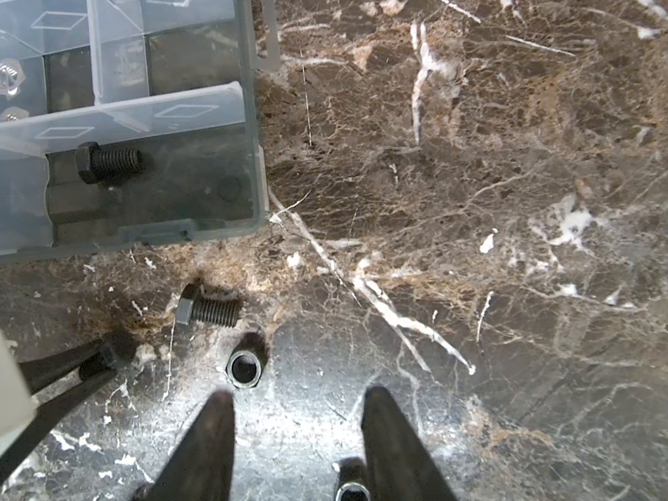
In the camera view, which side of the stored black bolt at [110, 162], right or left, faces toward the gripper? right
Suppose another picture is butted against this photo's left edge. Is the loose black bolt at [209, 312] nearer that shared border than the opposite edge? yes
Were the photo printed and hung upside down on a wall, which of the black nut at [244, 367] or the stored black bolt at [110, 162] would be seen nearer the floor? the stored black bolt
